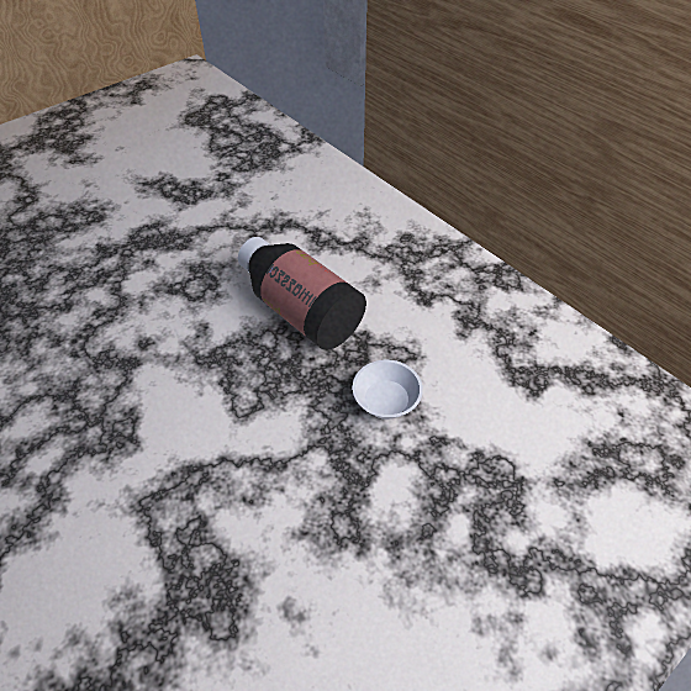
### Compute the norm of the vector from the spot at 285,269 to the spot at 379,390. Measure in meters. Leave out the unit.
0.119

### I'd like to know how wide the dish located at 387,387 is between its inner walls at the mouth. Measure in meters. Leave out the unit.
0.047

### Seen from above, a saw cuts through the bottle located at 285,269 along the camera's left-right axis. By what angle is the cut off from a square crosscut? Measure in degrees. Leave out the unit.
44

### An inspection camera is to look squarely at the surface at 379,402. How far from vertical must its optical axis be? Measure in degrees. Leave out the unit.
0

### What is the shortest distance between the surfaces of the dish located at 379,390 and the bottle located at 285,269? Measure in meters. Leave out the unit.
0.038

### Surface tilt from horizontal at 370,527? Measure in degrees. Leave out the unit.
0

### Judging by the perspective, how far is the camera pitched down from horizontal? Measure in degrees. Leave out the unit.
51

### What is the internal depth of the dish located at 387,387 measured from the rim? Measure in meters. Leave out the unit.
0.014

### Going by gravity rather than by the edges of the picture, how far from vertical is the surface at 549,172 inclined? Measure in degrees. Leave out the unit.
0

